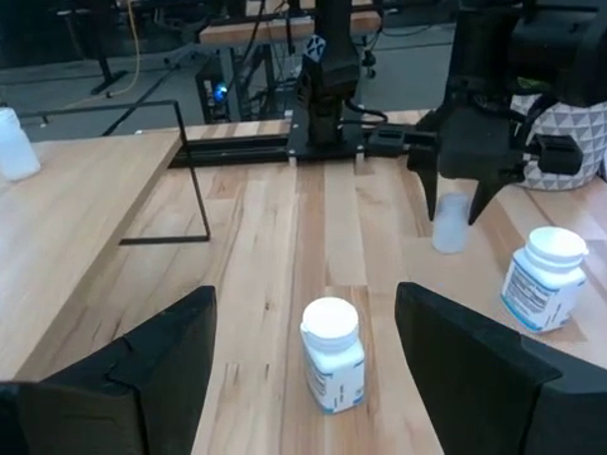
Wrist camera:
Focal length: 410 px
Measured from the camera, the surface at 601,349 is 36cm away.
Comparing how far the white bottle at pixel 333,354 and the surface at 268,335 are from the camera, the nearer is the white bottle at pixel 333,354.
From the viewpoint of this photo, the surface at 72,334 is 40cm away.
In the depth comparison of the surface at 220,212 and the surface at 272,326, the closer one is the surface at 272,326.
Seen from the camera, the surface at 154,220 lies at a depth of 56cm.
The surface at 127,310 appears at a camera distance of 42cm.
